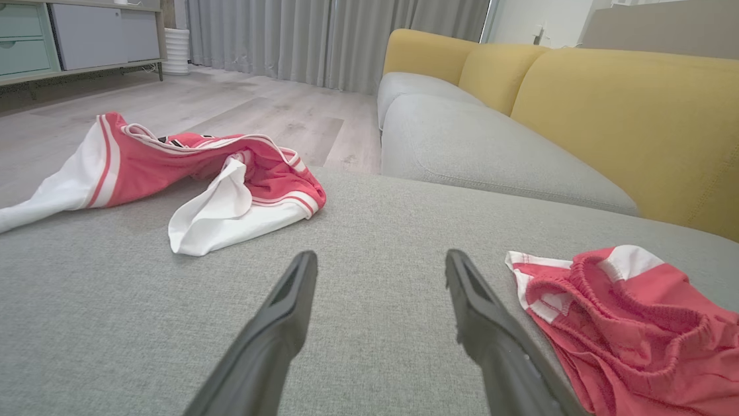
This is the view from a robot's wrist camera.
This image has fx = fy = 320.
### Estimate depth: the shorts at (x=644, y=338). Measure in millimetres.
~194 mm

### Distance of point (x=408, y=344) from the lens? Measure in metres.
~0.211 m

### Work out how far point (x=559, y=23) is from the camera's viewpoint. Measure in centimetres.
~190.4 cm

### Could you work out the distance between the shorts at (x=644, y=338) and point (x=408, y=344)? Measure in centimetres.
~15.5 cm

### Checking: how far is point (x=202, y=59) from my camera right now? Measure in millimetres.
~3623 mm

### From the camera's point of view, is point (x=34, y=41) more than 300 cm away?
No

